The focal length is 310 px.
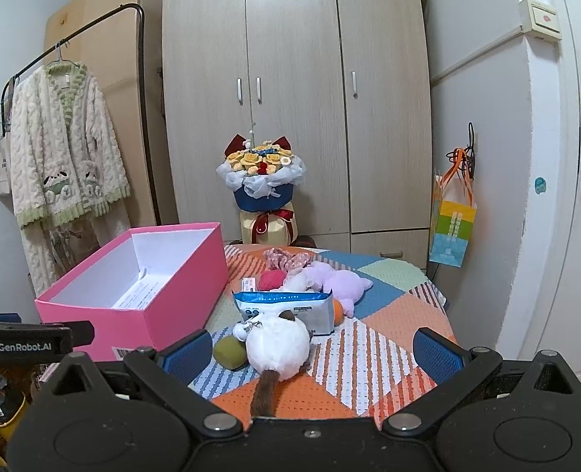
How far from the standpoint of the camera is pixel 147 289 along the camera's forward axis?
21.57 inches

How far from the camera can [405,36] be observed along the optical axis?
97.4 centimetres

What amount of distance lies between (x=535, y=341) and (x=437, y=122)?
90.2 cm

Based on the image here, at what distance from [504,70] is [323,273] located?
65.4 centimetres

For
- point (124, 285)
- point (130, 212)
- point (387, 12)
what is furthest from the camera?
point (130, 212)

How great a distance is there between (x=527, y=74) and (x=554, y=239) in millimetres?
379

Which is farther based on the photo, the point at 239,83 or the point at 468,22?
the point at 239,83

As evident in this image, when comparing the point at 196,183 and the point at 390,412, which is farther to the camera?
the point at 196,183

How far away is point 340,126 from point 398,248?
0.558m

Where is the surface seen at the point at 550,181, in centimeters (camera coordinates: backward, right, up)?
(-49.6, 55.9, 13.4)

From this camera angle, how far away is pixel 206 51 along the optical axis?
1021mm

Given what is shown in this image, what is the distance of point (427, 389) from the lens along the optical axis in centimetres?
28.3

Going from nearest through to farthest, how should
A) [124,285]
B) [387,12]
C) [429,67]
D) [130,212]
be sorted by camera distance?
[124,285] < [387,12] < [429,67] < [130,212]

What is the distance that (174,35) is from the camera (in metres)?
0.994

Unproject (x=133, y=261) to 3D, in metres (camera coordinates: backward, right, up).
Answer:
(-0.577, -0.321, -0.045)

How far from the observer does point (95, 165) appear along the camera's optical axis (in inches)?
43.25

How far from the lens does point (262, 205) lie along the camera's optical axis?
3.175 feet

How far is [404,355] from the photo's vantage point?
0.344 m

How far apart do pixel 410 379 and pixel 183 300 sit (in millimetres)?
287

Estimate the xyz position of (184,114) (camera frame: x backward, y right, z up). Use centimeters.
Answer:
(-110.2, -41.3, 47.4)

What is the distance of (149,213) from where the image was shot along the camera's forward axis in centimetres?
135.0

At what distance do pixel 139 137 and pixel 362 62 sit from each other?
0.973 m

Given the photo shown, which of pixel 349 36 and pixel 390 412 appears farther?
pixel 349 36
